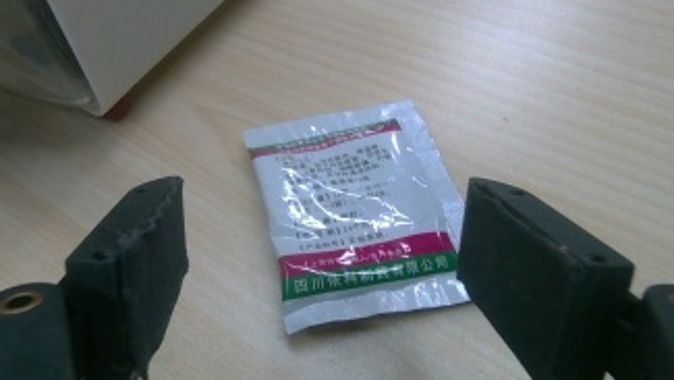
How wide must the gripper open to fit around the sachet?
7 centimeters

How far away does the sachet sit from the point where this was shot?
15 centimeters

